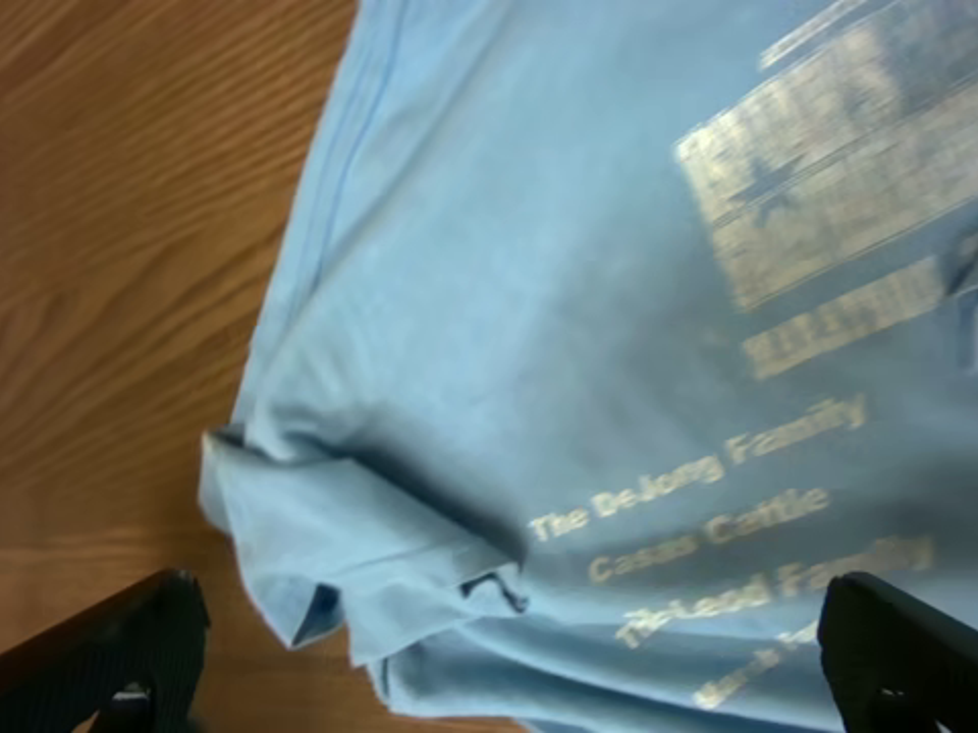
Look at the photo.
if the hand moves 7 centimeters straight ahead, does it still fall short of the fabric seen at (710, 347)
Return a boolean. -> True
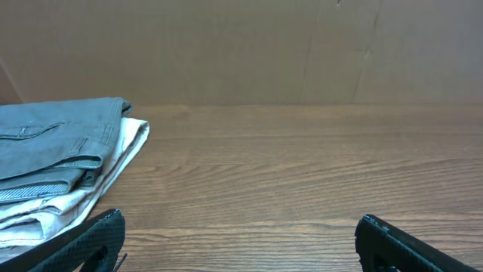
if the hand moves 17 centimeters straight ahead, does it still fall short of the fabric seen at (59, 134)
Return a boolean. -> True
